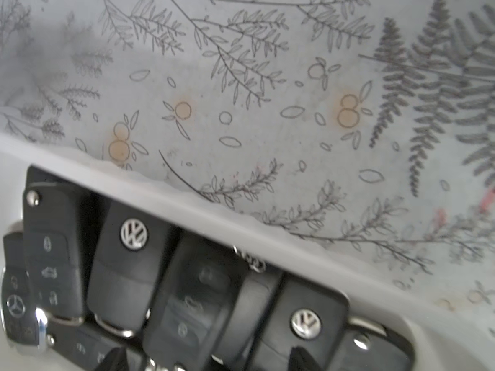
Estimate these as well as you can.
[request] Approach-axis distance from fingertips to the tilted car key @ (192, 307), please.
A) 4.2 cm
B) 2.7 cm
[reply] B
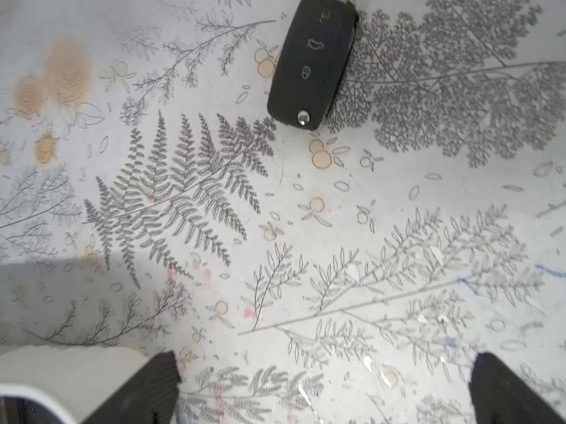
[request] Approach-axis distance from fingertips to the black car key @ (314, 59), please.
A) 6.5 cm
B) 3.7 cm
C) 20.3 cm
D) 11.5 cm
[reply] D
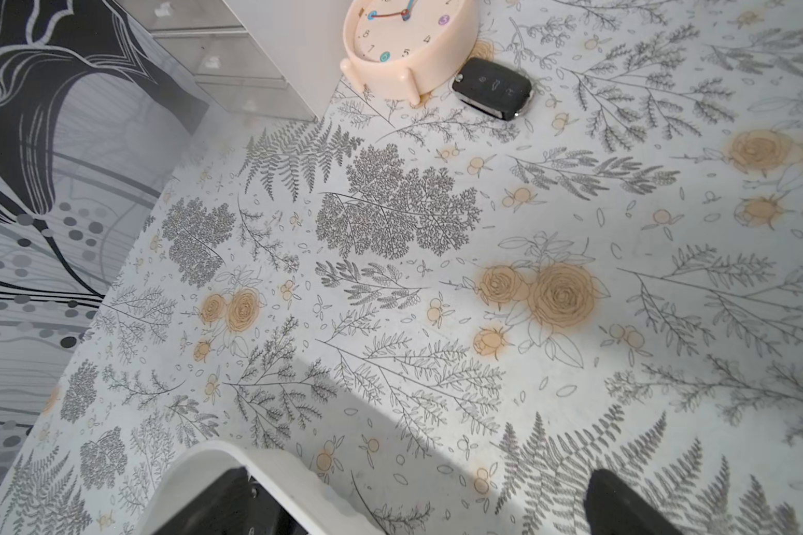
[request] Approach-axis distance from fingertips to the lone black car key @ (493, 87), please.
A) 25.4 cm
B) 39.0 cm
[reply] A
